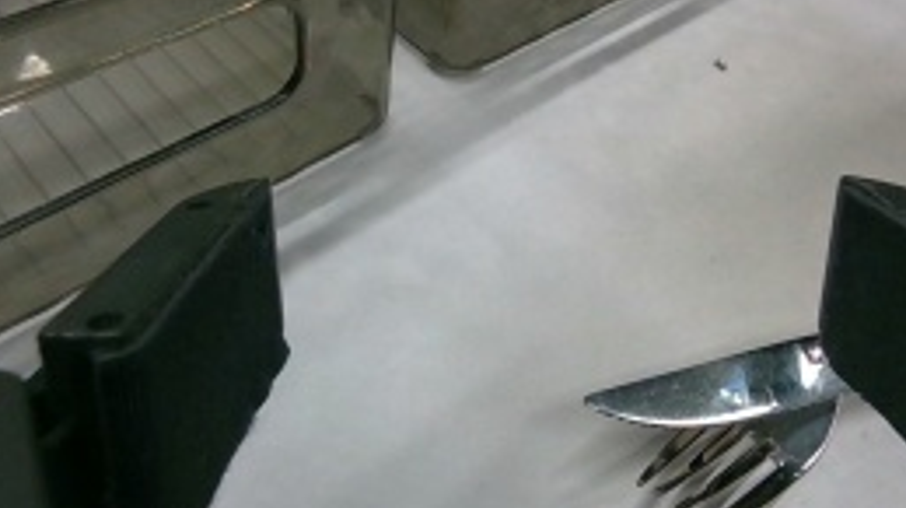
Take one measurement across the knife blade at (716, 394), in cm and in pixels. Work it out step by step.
Real size ≈ 1.5 cm
Opposite edges: (708, 360), (723, 422)
Size in pixels = √((723 - 708)² + (422 - 360)²) = 64 px
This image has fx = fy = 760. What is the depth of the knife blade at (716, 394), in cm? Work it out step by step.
Distance from the camera = focal length × real size / size in pixels = 760 × 1.5 / 64 = 17.8 cm
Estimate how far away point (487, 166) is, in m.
0.223
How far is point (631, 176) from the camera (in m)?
0.229
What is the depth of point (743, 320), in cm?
19.8
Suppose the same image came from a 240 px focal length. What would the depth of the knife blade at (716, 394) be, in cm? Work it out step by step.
Distance from the camera = focal length × real size / size in pixels = 240 × 1.5 / 64 = 5.6 cm
